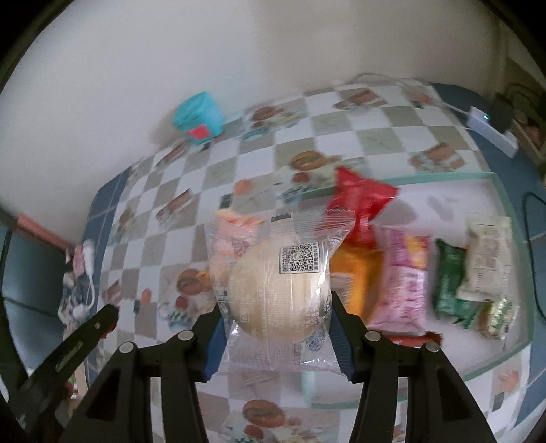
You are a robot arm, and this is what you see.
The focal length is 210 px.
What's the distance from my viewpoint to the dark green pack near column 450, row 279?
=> around 14.9 centimeters
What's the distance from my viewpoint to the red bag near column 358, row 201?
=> around 18.6 centimeters
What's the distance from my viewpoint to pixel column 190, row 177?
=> around 36.5 centimeters
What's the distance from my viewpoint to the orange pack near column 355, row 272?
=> around 17.1 centimeters
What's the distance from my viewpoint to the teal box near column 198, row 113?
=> around 32.1 centimeters
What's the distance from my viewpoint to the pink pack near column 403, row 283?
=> around 15.6 centimeters
